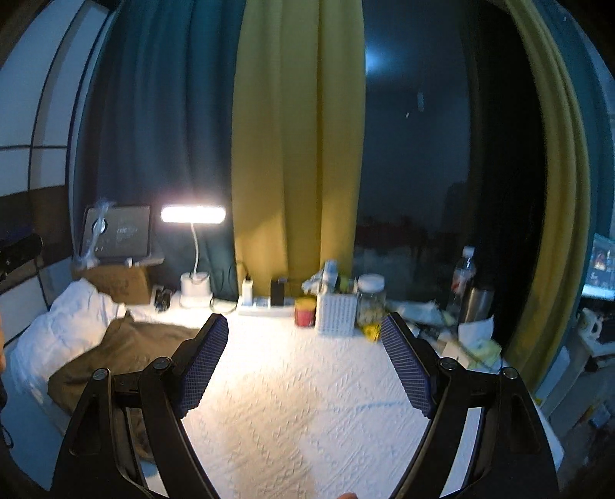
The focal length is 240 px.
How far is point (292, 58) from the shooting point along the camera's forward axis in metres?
0.434

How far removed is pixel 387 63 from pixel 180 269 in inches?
38.81

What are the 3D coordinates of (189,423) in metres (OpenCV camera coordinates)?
(-0.186, 0.278, 0.273)

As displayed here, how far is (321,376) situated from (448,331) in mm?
352

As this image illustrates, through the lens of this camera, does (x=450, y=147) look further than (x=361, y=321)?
Yes

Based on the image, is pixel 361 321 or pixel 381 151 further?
pixel 381 151

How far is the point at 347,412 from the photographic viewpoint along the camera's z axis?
0.333 meters

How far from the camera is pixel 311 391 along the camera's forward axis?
0.382m

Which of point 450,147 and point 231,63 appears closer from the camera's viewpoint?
point 231,63

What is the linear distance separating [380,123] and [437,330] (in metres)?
0.651

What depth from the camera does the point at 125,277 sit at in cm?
52.4

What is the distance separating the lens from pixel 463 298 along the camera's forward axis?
51.8cm

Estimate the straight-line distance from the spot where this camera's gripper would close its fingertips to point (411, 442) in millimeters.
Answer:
335

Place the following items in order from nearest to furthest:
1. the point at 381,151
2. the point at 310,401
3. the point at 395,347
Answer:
the point at 395,347, the point at 310,401, the point at 381,151

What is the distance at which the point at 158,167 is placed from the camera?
1.819 feet

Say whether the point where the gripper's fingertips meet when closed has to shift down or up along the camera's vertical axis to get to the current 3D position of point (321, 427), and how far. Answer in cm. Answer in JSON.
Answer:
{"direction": "down", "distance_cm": 24.6}

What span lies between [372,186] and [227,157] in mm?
458

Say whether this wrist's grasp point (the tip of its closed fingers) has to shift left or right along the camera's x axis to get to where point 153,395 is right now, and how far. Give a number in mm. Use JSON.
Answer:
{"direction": "left", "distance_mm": 49}

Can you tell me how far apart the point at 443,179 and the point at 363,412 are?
2.794 ft

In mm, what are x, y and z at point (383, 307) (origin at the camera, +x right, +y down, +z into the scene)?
(190, 137, 543)

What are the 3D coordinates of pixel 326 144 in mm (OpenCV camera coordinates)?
(48, -243, 503)

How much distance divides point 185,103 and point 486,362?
93.5 cm

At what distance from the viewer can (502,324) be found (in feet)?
2.091

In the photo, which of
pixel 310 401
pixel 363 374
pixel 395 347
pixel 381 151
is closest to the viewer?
pixel 395 347

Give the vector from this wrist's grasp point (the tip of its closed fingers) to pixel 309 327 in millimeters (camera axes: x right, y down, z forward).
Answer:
(10, 161, 465)

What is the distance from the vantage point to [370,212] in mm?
770

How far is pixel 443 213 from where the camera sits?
2.713 feet
